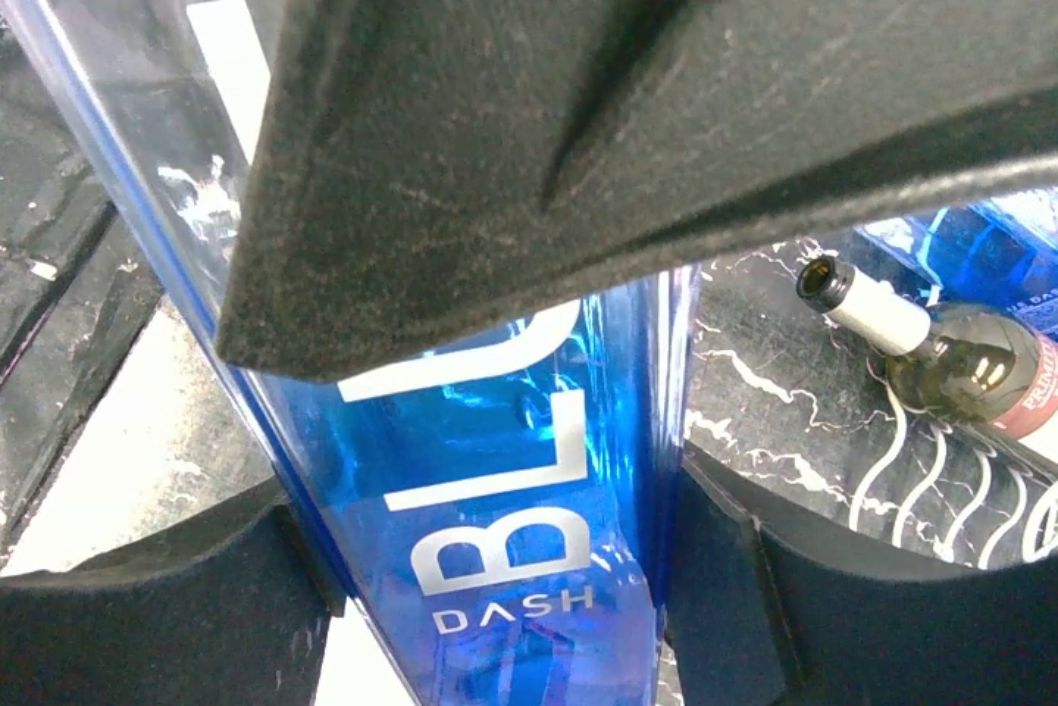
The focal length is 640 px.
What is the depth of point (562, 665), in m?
0.123
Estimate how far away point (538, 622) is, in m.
0.115
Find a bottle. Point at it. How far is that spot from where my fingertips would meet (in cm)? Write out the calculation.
Where the fingertips would meet: at (508, 441), depth ≈ 14.9 cm
Bottle: at (980, 374), depth ≈ 33.5 cm
Forward = object depth − fingertip depth = 33.5 − 14.9 = 18.6 cm
Right of the fingertips ≈ 24.8 cm
Down from the fingertips ≈ -1.1 cm
Total distance = √(forward² + right² + down²) = √(18.6² + 24.8² + (-1.1)²) = 31.0 cm
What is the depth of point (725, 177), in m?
0.050
